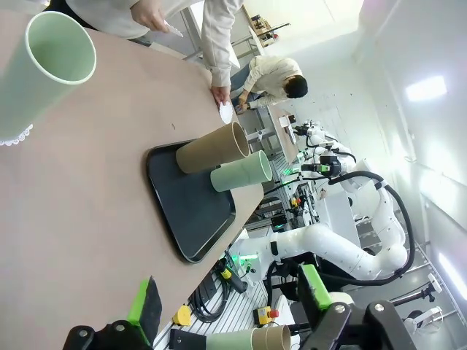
<question>Would a robot that believes the tan cup at (224,146) is further left than the mint cup at (52,61) in this view be mistaken?</question>
<answer>Yes</answer>
<question>In the camera image, which way should you not move to go from the tan cup at (224,146) toward the mint cup at (52,61), right or left?</question>
<answer>Right</answer>
